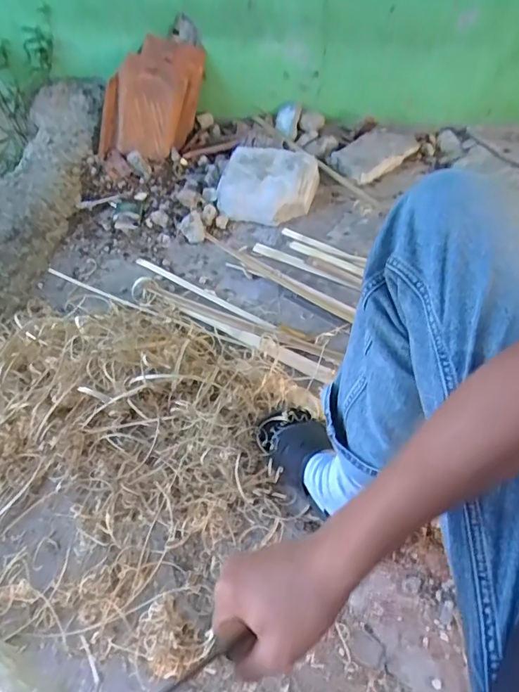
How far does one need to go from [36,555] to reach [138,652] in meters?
0.230

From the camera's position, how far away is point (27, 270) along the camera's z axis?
1.192 metres

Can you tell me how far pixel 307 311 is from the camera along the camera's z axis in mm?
1048

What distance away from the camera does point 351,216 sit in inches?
49.42

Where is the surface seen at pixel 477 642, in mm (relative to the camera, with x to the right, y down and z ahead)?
(164, 222, 364)

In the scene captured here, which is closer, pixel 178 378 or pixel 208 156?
pixel 178 378

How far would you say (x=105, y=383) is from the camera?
2.777 feet

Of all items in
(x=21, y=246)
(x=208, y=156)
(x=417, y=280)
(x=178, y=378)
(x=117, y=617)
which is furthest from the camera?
(x=208, y=156)

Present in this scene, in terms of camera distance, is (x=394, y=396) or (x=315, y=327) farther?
(x=315, y=327)

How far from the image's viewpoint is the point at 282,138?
1.474m

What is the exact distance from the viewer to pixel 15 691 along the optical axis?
371mm

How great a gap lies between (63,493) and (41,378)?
8.52 inches

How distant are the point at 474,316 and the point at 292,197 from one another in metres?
0.927

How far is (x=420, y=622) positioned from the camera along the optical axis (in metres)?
0.661

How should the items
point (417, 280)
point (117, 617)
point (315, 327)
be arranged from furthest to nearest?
1. point (315, 327)
2. point (117, 617)
3. point (417, 280)

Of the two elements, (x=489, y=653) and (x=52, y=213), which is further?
(x=52, y=213)

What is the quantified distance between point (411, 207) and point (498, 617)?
0.345 meters

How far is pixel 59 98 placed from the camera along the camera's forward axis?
156.1cm

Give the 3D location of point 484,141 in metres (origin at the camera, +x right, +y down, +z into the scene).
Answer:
(0.634, -0.577, 1.368)

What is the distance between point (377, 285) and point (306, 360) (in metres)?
0.467

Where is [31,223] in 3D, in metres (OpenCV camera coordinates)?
(-0.589, -0.315, 1.253)

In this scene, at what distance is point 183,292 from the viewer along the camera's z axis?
1129 millimetres

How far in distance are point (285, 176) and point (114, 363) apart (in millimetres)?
698
